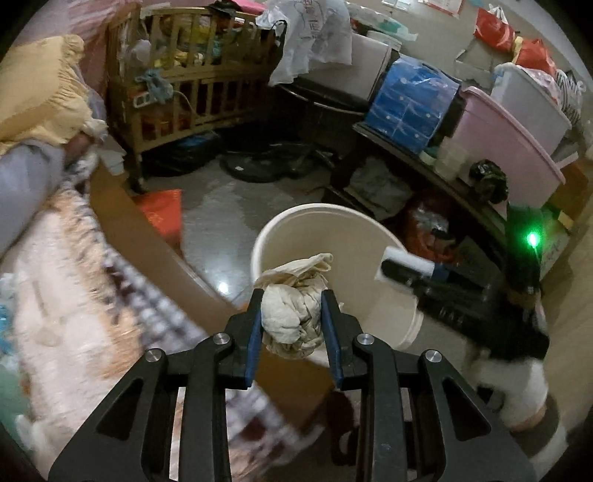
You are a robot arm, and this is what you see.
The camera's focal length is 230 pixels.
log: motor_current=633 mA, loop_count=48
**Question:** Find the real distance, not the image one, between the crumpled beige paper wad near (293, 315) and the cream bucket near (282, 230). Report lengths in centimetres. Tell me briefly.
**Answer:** approx 23.7 cm

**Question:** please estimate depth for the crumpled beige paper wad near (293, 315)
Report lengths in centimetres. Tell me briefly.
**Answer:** 11.0 cm.

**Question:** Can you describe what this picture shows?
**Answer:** A black gripper holds a crumpled, off-white cloth-like item over a pale round tub in a cluttered room, with a bed on the left and storage bins on the right.

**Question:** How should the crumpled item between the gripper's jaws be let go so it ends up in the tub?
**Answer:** Open the jaws over the tub.

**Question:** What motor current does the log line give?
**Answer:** 633 mA

